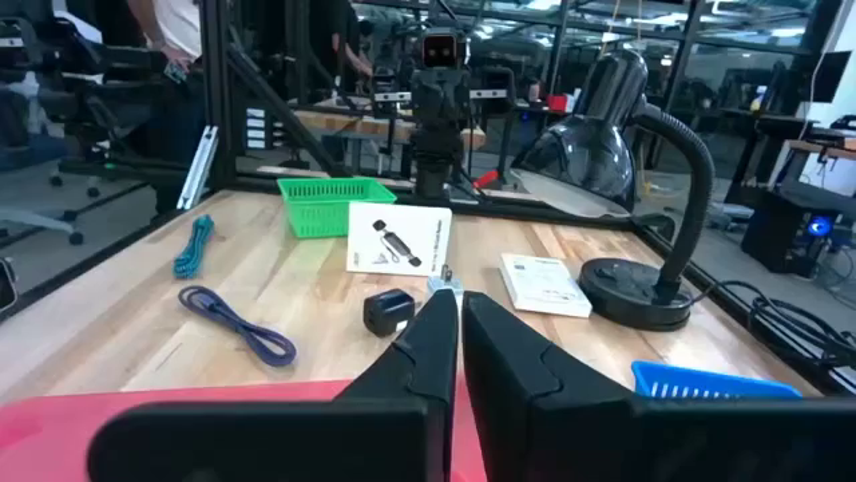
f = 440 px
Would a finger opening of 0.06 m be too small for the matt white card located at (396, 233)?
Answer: yes
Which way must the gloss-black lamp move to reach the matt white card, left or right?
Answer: left
